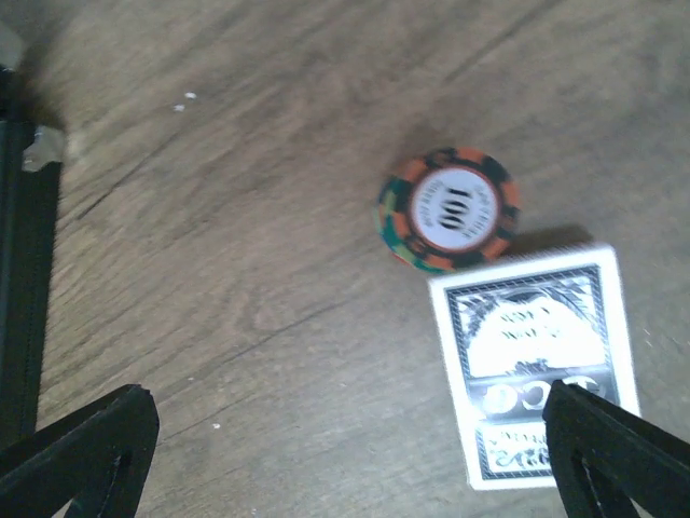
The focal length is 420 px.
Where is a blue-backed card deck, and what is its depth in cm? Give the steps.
Pixel: (534, 362)
Edges: (450, 390), (630, 353)
Size in pixels = √((630 - 450)² + (390 - 353)²) = 184 px
True size ≈ 6.5 cm
Distance from the camera = focal length · true size / size in pixels = 420 · 6.5 / 184 = 14.8 cm
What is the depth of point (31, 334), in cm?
22.6
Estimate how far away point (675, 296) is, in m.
0.159
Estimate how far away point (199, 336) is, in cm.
21.0
